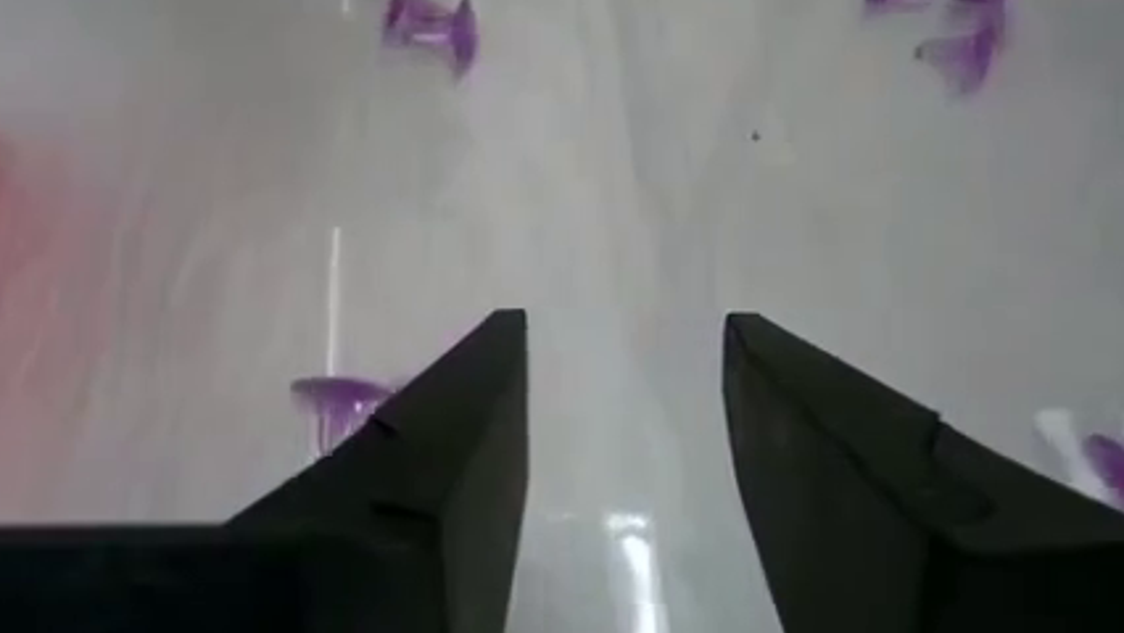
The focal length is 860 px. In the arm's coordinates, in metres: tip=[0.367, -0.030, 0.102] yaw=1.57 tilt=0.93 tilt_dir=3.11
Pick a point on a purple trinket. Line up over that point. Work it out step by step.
Purple trinket: pixel (336, 410)
Going straight down, the gripper lands at: (574, 535)
Offset right in the picture ~ -0.059 m
Offset up in the picture ~ 0.028 m
Picture right, in the arm's axes = (cos(yaw), sin(yaw)) = (cos(1.57), sin(1.57)) = (0.001, 1.000)
Picture up, in the arm's axes = (-sin(yaw), cos(yaw)) = (-1.000, 0.001)
Move = offset right * picture right + offset up * picture up = -0.059 * (0.001, 1.000) + 0.028 * (-1.000, 0.001) = (-0.028, -0.059) m
New position = tip + move = (0.367, -0.030) + (-0.028, -0.059) = (0.339, -0.089) m
Length of the move = sqrt((-0.028)**2 + (-0.059)**2) = 0.065 m
Lined up to begin with (within 0.02 m)? 0.065 >= 0.02, so no
